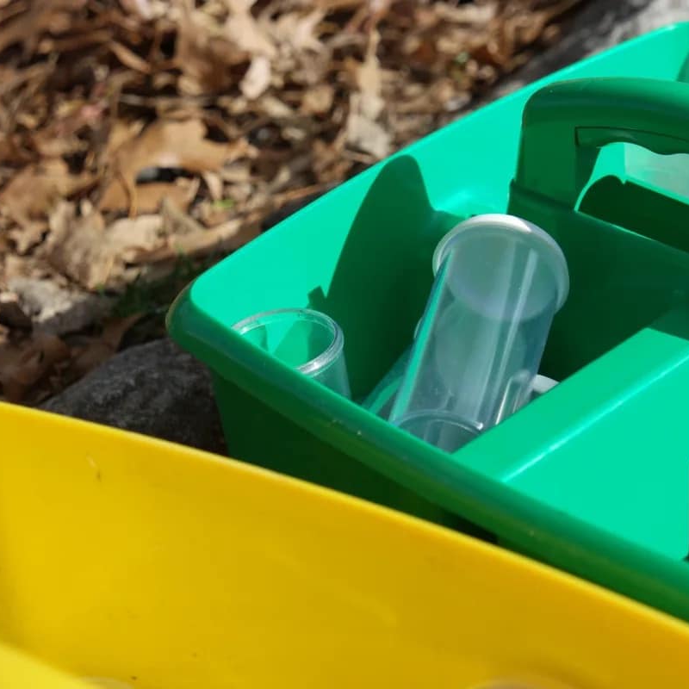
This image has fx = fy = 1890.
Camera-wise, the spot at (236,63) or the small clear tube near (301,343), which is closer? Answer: small clear tube near (301,343)
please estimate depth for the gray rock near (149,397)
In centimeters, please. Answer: 71.8
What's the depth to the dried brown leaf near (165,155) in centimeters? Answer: 91.3
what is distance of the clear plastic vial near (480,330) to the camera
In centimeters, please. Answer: 60.0
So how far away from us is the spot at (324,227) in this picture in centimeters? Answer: 60.3
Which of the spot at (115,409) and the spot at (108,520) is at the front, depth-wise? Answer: spot at (108,520)
